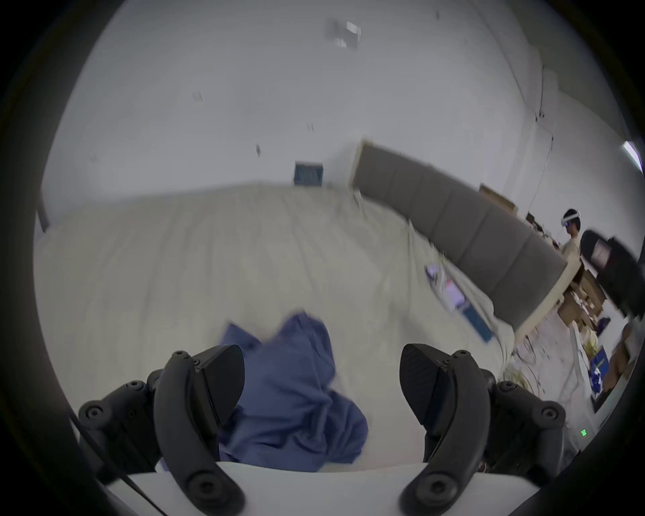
Question: Check whether the distance from the camera to pixel x=441, y=243 is below 110 centimetres. Yes or no?
Answer: yes

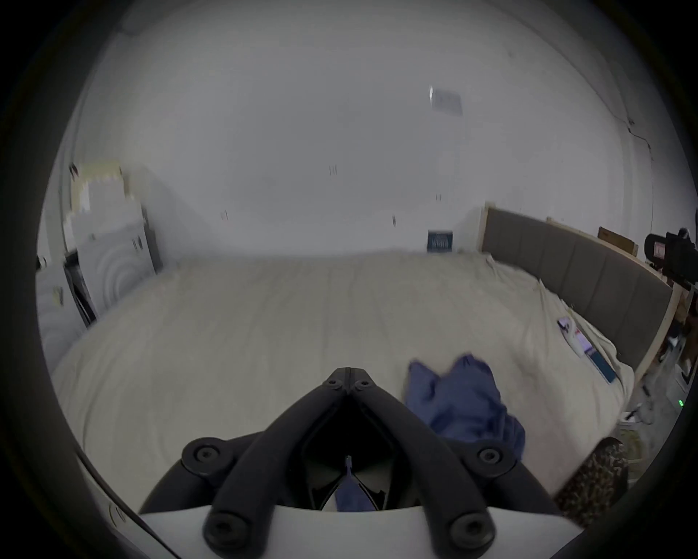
Question: Check whether the distance from the camera to pixel x=239, y=161 is below 70 centimetres. Yes or no?
Answer: no

